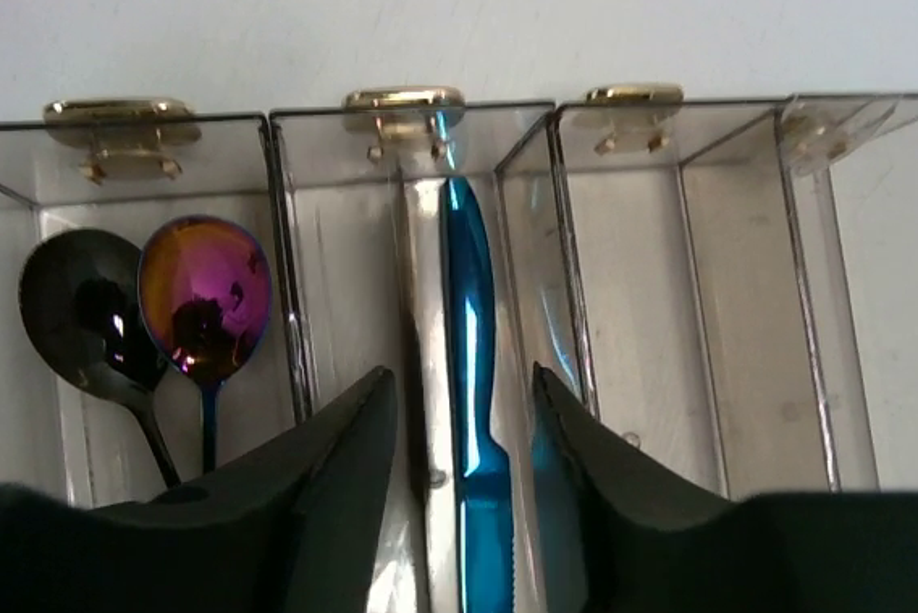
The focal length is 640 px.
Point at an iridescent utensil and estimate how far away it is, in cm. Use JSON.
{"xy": [206, 277], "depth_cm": 18.7}
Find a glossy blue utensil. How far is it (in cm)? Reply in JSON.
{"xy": [482, 461], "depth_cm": 22.6}
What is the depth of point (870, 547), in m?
0.03
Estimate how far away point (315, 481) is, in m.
0.08
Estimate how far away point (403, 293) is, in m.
0.23
